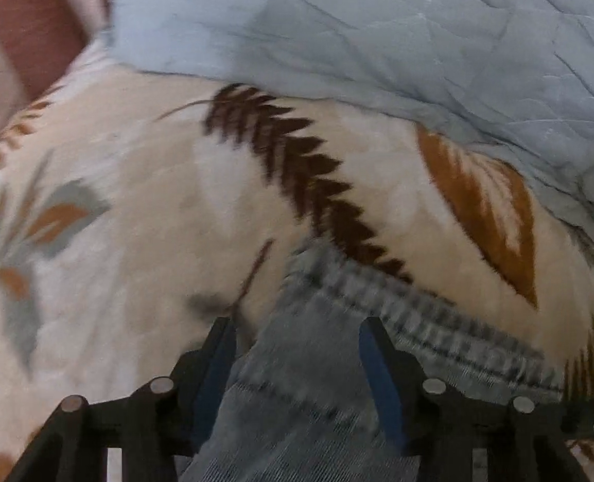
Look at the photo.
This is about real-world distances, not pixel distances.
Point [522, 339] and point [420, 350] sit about 8.2 centimetres from each other.
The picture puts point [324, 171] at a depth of 19.9 centimetres.
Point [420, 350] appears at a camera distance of 14.3 centimetres.
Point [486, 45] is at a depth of 16.3 centimetres.
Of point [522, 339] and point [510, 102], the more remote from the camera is point [510, 102].
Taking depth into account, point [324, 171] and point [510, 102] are 15.8 centimetres apart.
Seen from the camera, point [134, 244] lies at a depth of 16.4 centimetres.
